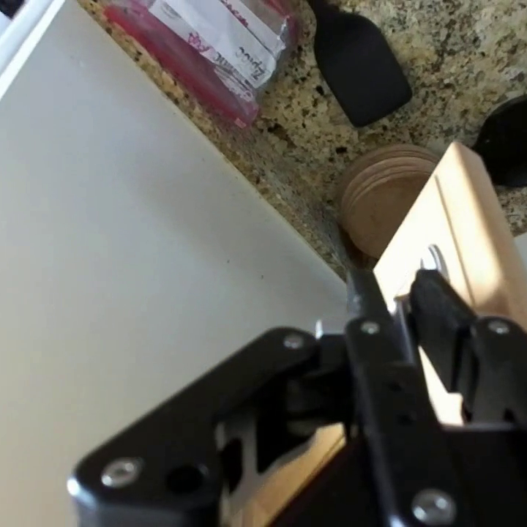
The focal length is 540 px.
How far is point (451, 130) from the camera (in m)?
0.80
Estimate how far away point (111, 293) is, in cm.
43.8
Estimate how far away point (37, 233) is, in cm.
39.7
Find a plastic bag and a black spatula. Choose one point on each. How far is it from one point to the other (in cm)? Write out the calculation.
Plastic bag: at (219, 41), depth ≈ 60.9 cm
Black spatula: at (359, 66), depth ≈ 70.8 cm
Offset in the image plane ≈ 16.9 cm
Depth offset = 70.8 - 60.9 = 9.9 cm
Total distance = √(offset in the image plane² + depth offset²) = √(16.9² + 9.9²) = 19.6 cm
